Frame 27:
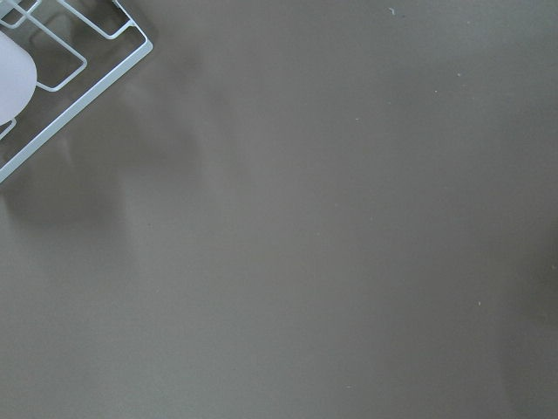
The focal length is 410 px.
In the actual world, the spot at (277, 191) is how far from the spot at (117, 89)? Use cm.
Roughly 18.0 centimeters.

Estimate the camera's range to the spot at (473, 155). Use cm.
Roughly 35.9 centimeters.

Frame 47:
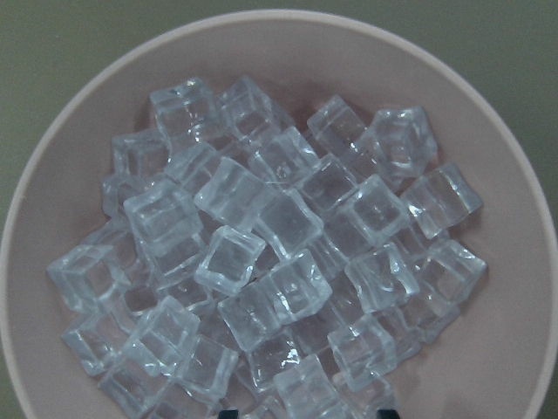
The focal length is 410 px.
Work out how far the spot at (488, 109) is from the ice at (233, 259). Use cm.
Roughly 11.4 centimeters.

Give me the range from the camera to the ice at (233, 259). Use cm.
Roughly 17.5 centimeters.

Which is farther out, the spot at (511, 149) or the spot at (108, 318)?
The spot at (108, 318).

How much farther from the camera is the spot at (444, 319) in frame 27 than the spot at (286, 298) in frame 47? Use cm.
17.7 centimeters.

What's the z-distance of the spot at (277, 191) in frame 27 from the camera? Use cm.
Roughly 36.8 centimeters.

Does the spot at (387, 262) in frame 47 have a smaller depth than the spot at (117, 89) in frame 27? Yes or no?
Yes.

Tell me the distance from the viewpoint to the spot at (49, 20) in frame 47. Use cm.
Roughly 24.7 centimeters.

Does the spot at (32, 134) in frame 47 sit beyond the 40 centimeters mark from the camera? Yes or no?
No.

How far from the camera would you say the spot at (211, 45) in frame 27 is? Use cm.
Roughly 38.0 centimeters.

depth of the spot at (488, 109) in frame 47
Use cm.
Roughly 14.3 centimeters.

